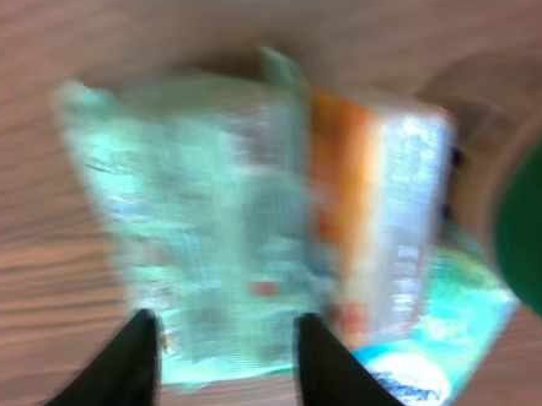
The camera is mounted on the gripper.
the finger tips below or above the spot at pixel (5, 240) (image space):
below
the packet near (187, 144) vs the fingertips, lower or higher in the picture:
higher
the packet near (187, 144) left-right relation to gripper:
left
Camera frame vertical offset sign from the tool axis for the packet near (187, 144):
up
